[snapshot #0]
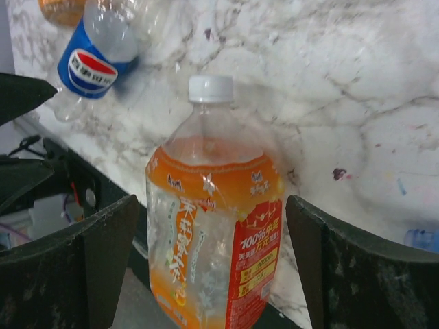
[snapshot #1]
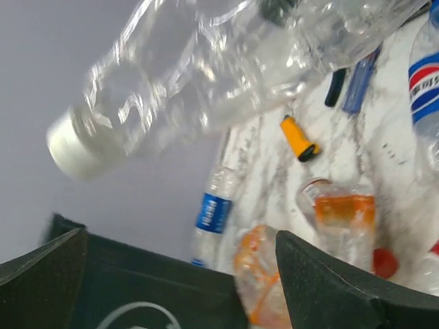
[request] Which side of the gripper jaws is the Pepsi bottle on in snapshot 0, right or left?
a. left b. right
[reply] a. left
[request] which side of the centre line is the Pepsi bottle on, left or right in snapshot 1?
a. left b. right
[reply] b. right
